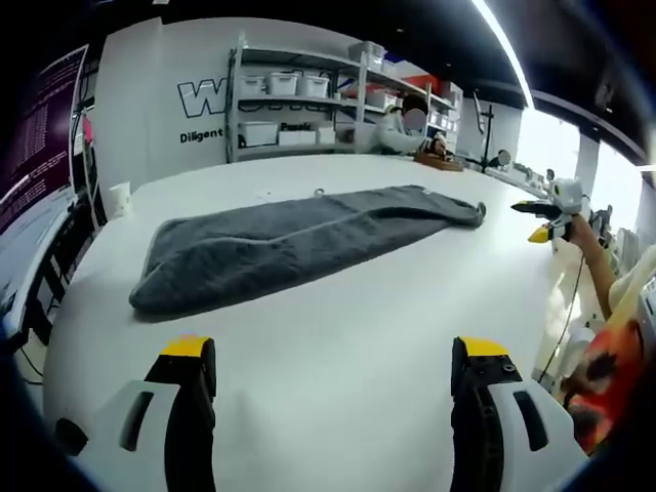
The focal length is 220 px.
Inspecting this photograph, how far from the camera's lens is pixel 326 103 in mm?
2227

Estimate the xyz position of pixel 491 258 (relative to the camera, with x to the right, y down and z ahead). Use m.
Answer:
(0.280, 0.024, 0.305)

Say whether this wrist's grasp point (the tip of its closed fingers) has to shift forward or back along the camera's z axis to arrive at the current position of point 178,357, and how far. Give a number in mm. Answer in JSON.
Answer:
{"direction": "back", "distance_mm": 54}

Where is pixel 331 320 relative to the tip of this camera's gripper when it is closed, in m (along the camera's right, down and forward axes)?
(0.002, 0.020, 0.073)

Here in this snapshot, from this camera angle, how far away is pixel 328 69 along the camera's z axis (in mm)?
2275

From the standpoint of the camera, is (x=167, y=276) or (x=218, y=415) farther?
(x=167, y=276)

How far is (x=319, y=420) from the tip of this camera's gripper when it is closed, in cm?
7.1

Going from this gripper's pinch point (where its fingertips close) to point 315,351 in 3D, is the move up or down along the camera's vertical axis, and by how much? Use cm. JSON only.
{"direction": "down", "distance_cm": 3.8}

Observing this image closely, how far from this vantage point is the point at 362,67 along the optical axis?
198.1cm

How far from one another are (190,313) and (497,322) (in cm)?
33.8

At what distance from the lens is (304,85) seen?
1836mm

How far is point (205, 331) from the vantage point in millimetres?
167

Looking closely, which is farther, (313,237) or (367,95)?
(367,95)

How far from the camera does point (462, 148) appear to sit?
453.8 cm

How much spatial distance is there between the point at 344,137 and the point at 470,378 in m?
3.27

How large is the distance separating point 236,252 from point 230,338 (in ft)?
0.36

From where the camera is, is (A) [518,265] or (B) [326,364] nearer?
(B) [326,364]

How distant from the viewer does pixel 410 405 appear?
12.2 cm

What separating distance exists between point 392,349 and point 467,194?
0.76 m

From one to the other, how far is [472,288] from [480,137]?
5.96 meters

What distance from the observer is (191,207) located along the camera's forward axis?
0.42 meters

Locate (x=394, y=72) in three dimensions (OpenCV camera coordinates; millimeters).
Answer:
(899, -2495, 2302)

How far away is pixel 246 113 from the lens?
84.09 inches

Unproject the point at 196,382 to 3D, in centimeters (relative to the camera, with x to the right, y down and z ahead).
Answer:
(-5.3, 5.4, 6.0)

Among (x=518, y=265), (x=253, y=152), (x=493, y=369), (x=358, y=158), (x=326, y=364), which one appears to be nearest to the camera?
(x=493, y=369)

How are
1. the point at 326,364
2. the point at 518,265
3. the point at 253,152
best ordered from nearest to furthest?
the point at 326,364 → the point at 518,265 → the point at 253,152

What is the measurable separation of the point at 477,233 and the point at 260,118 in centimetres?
271.4
